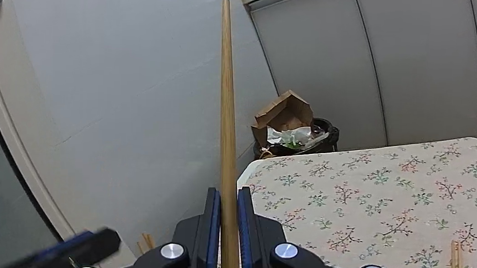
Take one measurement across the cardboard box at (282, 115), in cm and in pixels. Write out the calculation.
Real size ~ 20.7 cm
Endpoints: (252, 129), (308, 104)
Apparent size = sqrt((308 - 252)**2 + (129 - 104)**2) = 61 px
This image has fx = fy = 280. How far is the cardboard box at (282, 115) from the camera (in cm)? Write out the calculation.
Distance = focal length * real size / apparent size = 280 * 20.7 / 61 = 95.0 cm
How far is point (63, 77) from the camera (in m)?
0.462
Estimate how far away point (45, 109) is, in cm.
31.5
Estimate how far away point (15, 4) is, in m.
0.368
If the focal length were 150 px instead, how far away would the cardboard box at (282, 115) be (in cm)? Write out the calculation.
Distance = focal length * real size / apparent size = 150 * 20.7 / 61 = 50.9 cm
